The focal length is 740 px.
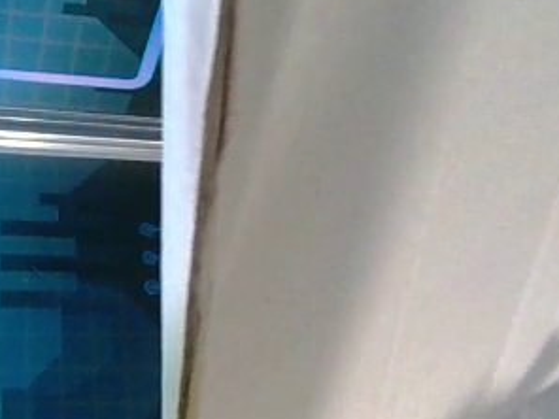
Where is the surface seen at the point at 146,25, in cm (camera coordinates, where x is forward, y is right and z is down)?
(75.9, -13.8, -19.1)

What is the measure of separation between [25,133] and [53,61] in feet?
0.342

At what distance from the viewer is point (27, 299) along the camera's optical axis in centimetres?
77.1

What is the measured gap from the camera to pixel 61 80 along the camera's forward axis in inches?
31.88

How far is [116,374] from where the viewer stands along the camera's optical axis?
77.1cm

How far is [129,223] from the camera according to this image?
0.861m

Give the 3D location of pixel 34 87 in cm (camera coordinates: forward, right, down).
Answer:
(81.1, -27.6, -13.9)

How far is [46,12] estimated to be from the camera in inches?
28.21

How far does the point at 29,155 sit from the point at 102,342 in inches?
9.67

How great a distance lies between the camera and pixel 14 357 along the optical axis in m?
0.737

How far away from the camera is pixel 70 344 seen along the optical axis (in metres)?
0.768

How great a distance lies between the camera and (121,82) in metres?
0.832

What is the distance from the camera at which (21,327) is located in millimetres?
754

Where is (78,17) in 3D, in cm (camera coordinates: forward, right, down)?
(73.0, -20.3, -19.4)
